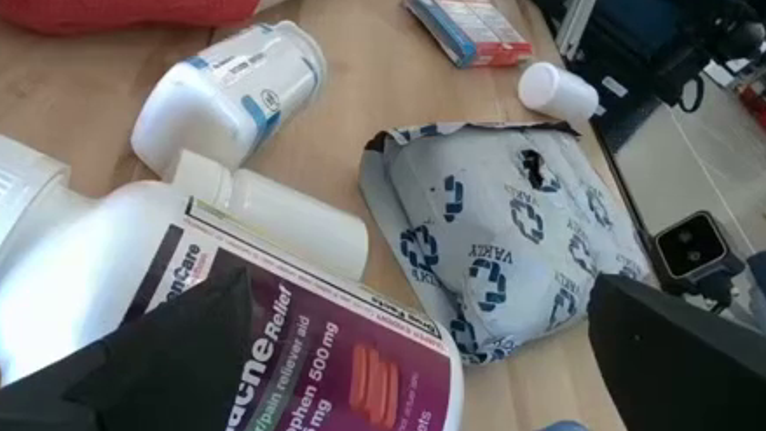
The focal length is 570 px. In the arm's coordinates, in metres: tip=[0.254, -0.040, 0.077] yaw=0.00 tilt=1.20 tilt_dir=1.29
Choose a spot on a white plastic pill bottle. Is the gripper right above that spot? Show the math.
White plastic pill bottle: pixel (234, 91)
Where the gripper would land: (322, 368)
Offset right in the picture ≈ -0.030 m
Offset up in the picture ≈ 0.112 m
Picture right, in the arm's axes = (cos(yaw), sin(yaw)) = (cos(0.00), sin(0.00)) = (1.000, 0.000)
Picture up, in the arm's axes = (-sin(yaw), cos(yaw)) = (0.000, 1.000)
Move = offset right × picture right + offset up × picture up = -0.030 × (1.000, 0.000) + 0.112 × (0.000, 1.000) = (-0.030, 0.112) m
New position = tip + move = (0.254, -0.040) + (-0.030, 0.112) = (0.224, 0.072) m
Length of the move = √((-0.030)² + 0.112²) = 0.116 m
Lined up (within 0.02 m)? 0.116 ≥ 0.02, so no
